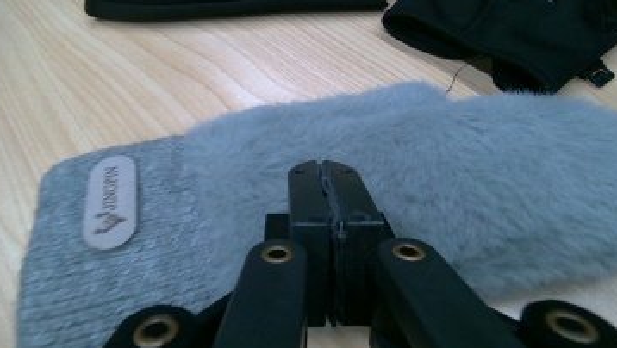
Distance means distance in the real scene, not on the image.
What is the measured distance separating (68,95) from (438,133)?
18.6cm

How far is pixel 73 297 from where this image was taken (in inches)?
4.18

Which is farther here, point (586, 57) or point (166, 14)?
point (166, 14)

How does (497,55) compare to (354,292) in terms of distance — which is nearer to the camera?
(354,292)

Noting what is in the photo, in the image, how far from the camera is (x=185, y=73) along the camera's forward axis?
0.197 meters

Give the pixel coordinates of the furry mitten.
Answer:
(455, 157)

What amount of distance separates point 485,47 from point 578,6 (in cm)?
5.7

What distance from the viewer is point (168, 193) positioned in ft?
0.371

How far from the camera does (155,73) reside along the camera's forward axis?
0.648 feet

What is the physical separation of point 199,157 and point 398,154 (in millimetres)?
68

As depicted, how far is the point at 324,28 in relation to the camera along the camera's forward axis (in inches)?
8.24

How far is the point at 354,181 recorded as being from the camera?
94mm

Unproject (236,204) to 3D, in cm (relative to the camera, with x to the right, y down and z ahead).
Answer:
(-2.2, 0.9, 11.2)

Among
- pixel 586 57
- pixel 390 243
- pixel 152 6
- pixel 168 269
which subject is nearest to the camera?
pixel 390 243

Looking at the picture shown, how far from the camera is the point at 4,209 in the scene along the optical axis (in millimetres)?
161

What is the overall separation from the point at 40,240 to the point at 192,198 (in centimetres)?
5.2

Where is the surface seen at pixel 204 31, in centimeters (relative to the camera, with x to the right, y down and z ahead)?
(-6.0, -8.2, 21.1)

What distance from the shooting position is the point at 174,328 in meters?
0.055
